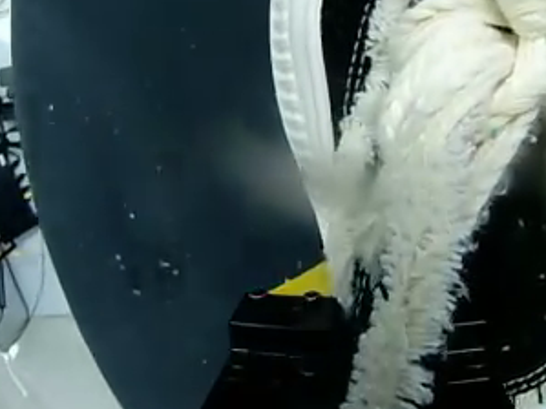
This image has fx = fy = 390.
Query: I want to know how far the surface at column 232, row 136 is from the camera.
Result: It's 28.3 cm away.
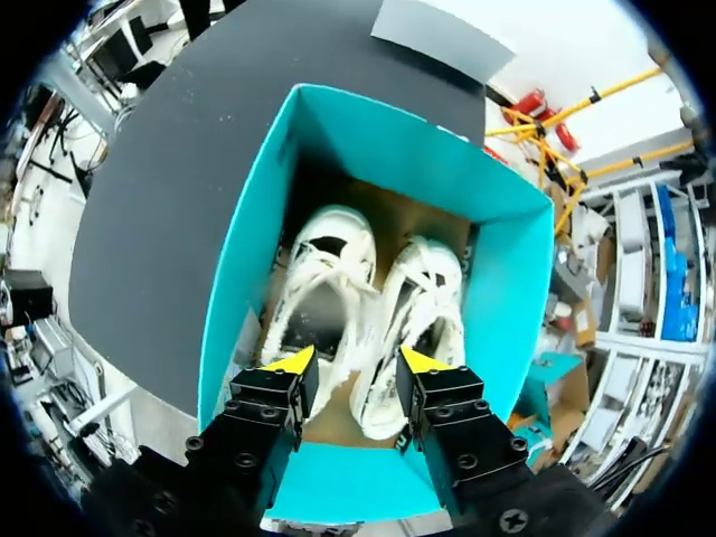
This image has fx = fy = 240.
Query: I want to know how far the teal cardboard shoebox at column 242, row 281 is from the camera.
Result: It's 16.6 cm away.
